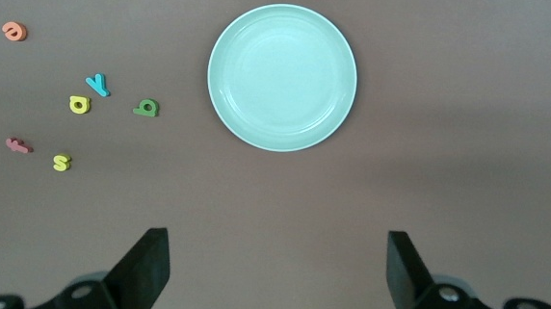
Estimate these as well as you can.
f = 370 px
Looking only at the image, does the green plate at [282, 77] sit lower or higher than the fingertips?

Higher.

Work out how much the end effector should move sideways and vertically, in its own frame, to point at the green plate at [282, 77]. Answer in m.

Left by 0.018 m, up by 0.054 m.

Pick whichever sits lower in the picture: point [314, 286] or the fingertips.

Point [314, 286].

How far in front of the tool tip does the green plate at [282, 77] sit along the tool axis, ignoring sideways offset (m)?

About 0.363 m.

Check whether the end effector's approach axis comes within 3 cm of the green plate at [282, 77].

Nope

